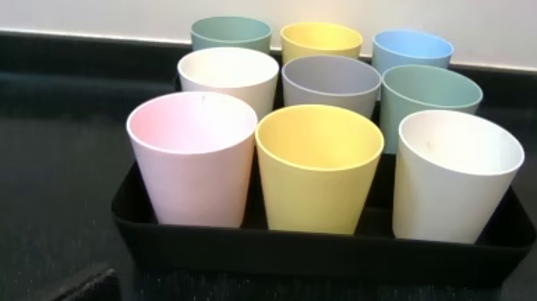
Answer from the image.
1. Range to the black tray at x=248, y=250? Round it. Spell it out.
twenty-seven centimetres
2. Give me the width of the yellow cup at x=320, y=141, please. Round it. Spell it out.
seven centimetres
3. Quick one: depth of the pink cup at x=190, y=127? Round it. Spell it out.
thirty centimetres
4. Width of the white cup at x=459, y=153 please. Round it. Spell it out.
six centimetres
